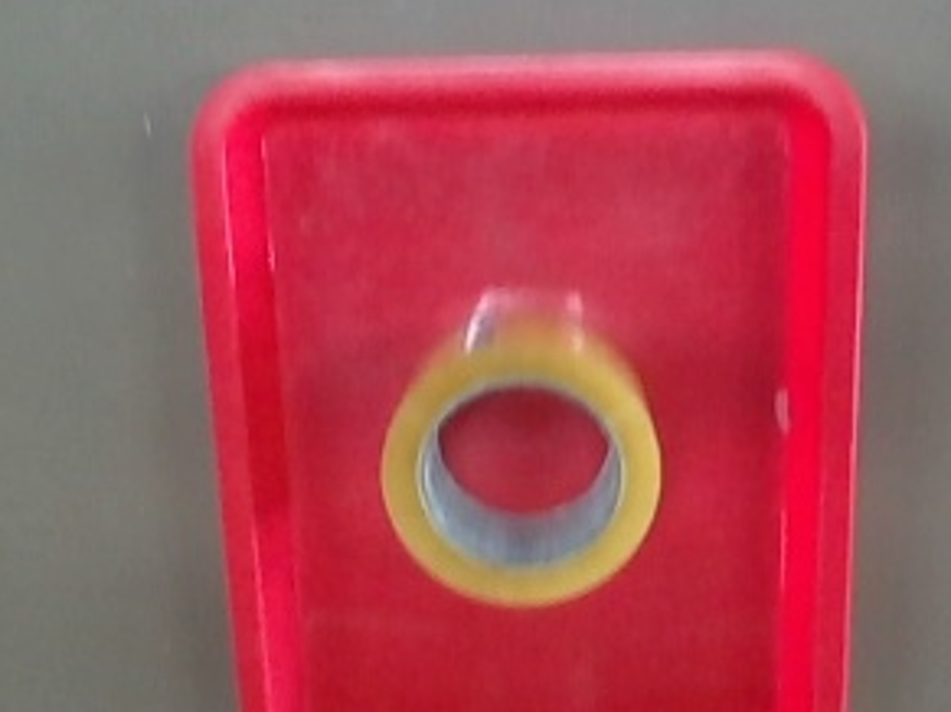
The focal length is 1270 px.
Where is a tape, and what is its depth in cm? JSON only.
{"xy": [495, 556], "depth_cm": 51.9}
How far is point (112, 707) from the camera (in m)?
0.590
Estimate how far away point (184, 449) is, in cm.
55.9
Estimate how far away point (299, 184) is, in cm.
52.9
